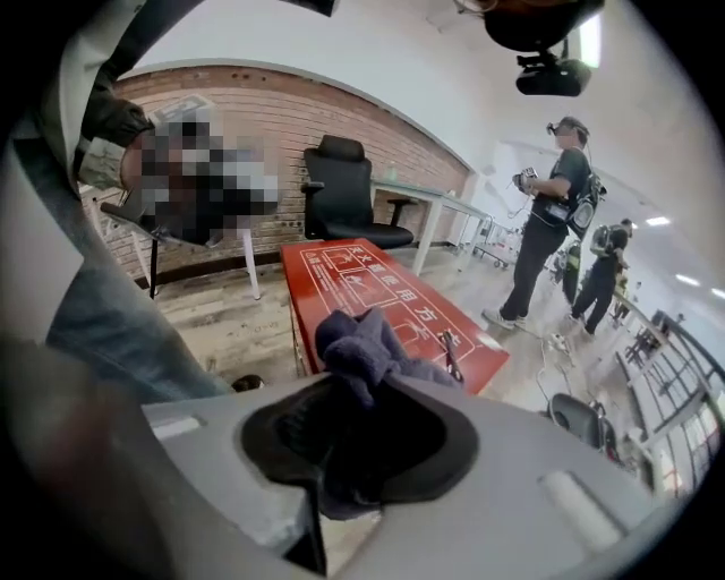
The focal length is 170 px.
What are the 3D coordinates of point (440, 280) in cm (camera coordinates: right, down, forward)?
(77.4, -9.2, 163.9)

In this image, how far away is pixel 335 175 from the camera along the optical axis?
1065 millimetres

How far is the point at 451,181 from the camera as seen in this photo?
217.0 cm

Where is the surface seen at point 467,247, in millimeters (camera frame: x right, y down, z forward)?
(2059, -835, 3039)

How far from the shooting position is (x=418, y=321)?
0.612 ft

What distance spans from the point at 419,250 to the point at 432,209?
1.026ft

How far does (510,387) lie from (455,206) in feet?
4.147

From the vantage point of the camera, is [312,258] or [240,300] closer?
[312,258]

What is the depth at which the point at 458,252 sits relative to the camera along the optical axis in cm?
279.5

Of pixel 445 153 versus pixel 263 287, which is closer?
pixel 263 287

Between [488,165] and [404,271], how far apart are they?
3.469m

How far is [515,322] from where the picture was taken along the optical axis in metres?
1.143

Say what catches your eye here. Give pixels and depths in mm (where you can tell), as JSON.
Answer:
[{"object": "bunched cloth", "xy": [364, 339]}, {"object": "red box", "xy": [364, 279], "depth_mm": 247}]

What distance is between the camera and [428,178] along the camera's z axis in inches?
73.85

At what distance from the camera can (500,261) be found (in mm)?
2720

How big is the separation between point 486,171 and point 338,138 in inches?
108.38

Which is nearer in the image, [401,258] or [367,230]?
[367,230]

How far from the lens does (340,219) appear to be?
3.743 feet
